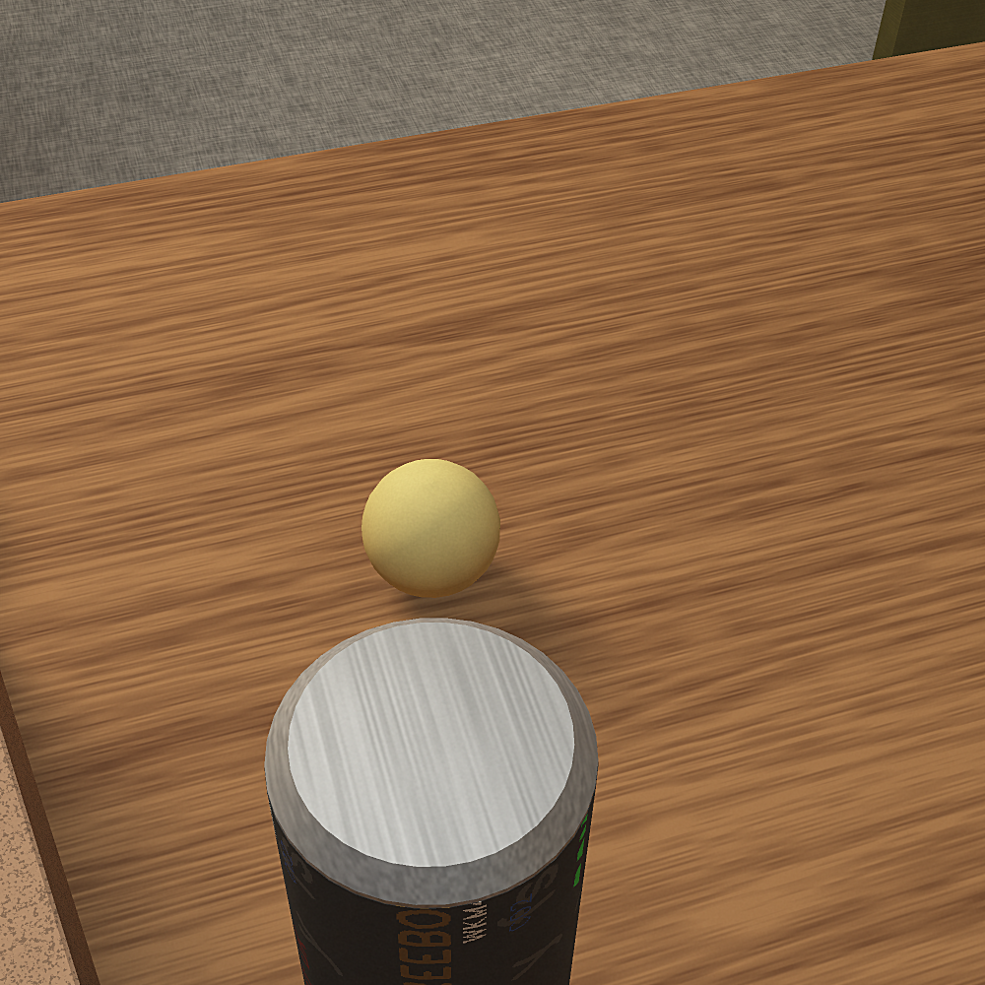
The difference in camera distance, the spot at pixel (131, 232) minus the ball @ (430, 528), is 14.4 centimetres.
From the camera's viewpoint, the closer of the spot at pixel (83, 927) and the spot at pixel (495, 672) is the spot at pixel (495, 672).
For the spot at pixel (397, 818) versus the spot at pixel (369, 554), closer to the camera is the spot at pixel (397, 818).
